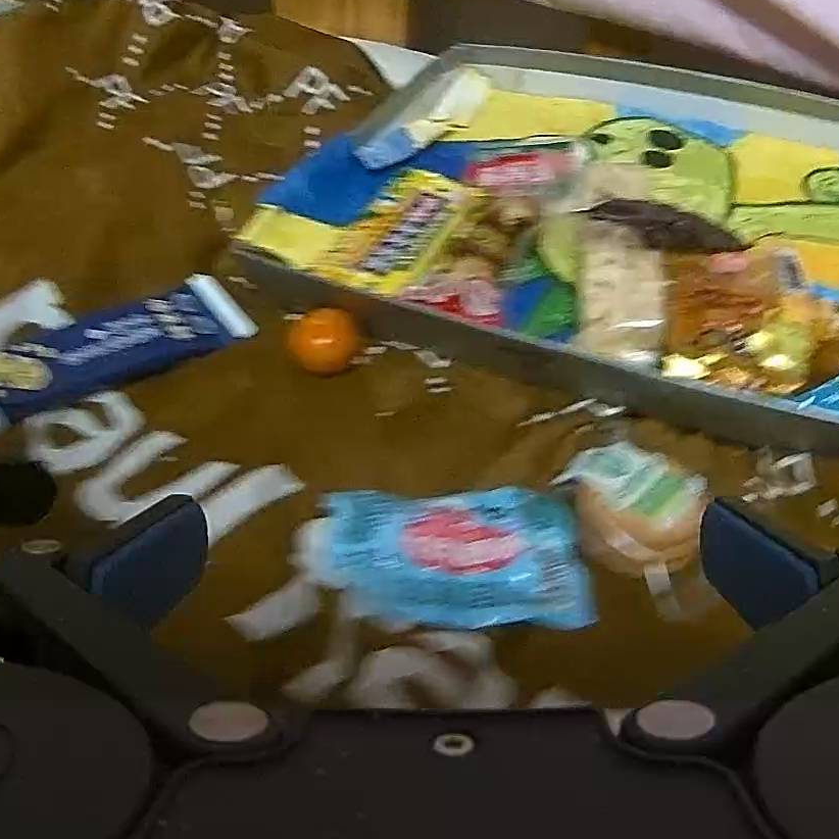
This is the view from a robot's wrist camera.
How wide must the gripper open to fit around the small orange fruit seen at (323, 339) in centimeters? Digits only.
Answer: 3.2
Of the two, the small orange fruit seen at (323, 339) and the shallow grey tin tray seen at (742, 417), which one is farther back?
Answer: small orange fruit
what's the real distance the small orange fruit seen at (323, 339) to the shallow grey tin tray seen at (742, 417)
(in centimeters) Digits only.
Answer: 19.0
